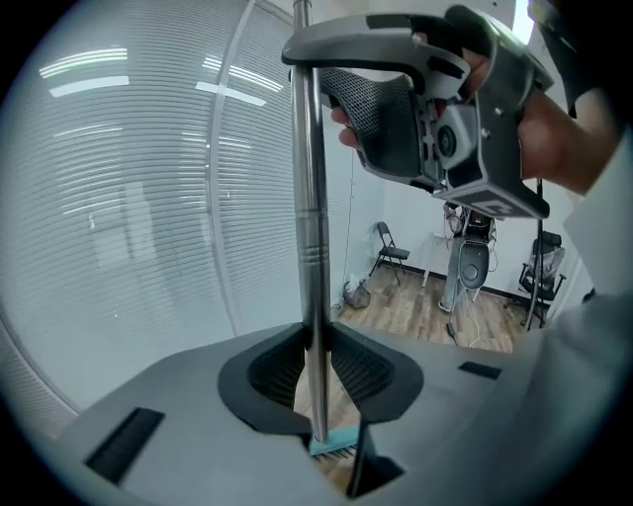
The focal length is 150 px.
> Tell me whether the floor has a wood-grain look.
Yes, the floor has a wood-grain look.
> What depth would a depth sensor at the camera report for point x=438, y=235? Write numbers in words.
One hundred forty-six centimetres.
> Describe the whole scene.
A wide fisheye view shows a room with white blinds on the left, a wood-look floor and some dark chairs towards the back. In the foreground, grey and black gripper jaws are around a shiny metal pole with a teal piece at its lower end. At the upper right, a person's hand holds another grey and black device with a camera on it.
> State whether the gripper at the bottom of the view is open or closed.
It is closed around the metal pole.
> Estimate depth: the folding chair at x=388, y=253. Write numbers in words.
One hundred seventy-nine centimetres.
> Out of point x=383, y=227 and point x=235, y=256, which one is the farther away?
Point x=383, y=227.
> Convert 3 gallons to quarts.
12 quarts
